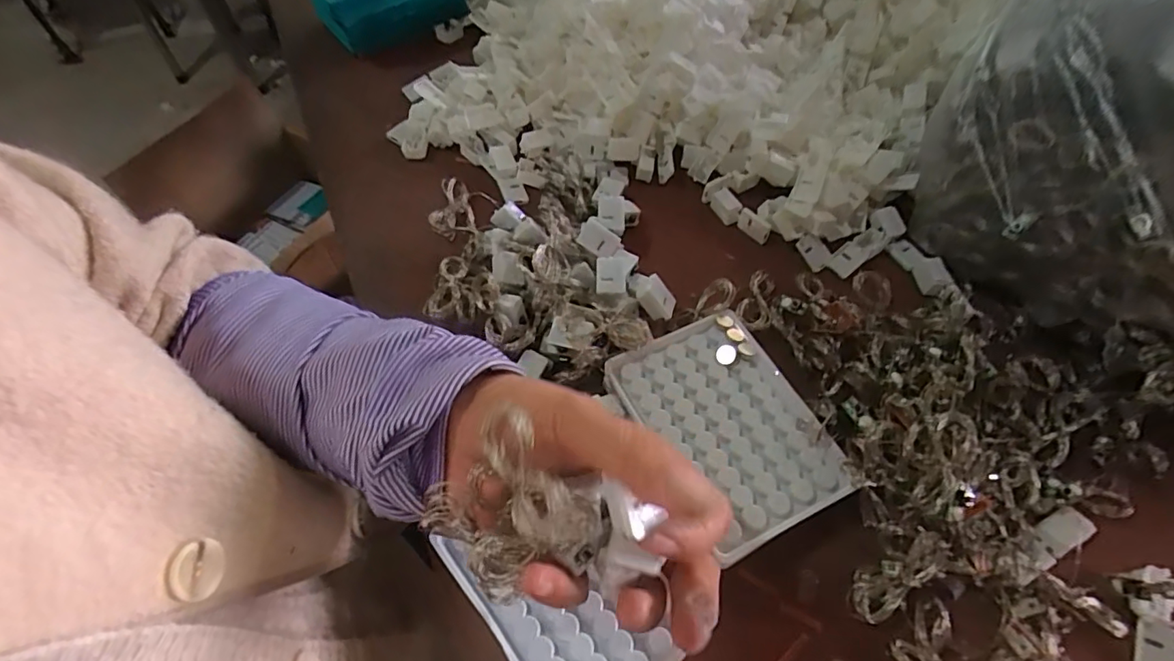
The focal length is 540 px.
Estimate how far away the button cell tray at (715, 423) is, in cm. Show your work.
Edge pixels: (669, 333), (794, 526)
Actual span ≈ 13.5 cm
Apparent span = √((794 - 669)² + (526 - 333)²) = 230 px
Distance from the camera = focal length · actual span / apparent span = 540 · 13.5 / 230 = 31.7 cm
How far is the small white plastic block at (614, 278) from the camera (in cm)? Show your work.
Edge pixels: (612, 256), (612, 295)
Actual span ≈ 2.6 cm
Apparent span = 295 - 256 = 39 px
Distance from the camera = focal length · actual span / apparent span = 540 · 2.6 / 39 = 36.0 cm
